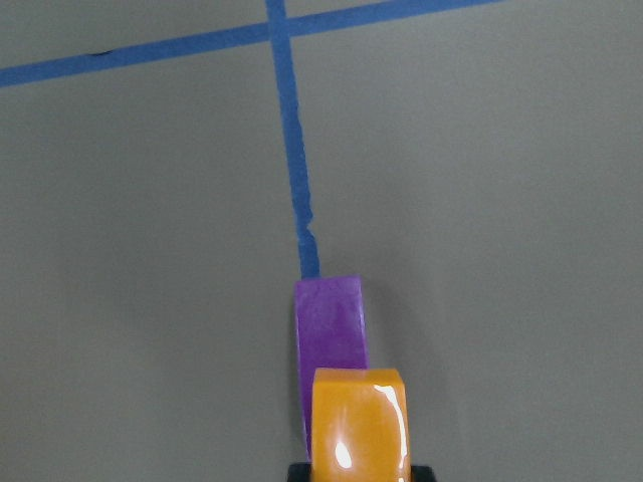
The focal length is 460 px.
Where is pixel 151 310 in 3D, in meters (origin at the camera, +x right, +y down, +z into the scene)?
(-0.090, 0.037, 0.244)

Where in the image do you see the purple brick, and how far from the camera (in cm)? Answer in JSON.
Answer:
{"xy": [330, 322], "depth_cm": 21.2}

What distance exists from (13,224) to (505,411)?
275mm

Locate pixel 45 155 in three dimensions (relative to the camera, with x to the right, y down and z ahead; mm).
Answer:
(-149, -46, 250)

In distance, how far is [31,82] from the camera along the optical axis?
9.89 inches

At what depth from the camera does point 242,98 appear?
24.3 cm

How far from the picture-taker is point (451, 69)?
236mm

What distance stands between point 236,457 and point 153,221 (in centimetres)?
13.0

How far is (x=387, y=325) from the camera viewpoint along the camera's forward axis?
235 mm

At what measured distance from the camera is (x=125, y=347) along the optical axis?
0.245 metres

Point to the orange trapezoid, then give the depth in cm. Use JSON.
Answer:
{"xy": [359, 428], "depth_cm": 15.3}

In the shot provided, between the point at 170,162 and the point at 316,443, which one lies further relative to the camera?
the point at 170,162

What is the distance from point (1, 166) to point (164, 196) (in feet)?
0.305

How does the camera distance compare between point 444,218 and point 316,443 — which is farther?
point 444,218

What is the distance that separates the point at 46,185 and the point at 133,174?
0.048 m

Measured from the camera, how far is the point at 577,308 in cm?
22.9

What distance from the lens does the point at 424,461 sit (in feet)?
0.763

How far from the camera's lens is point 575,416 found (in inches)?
8.97
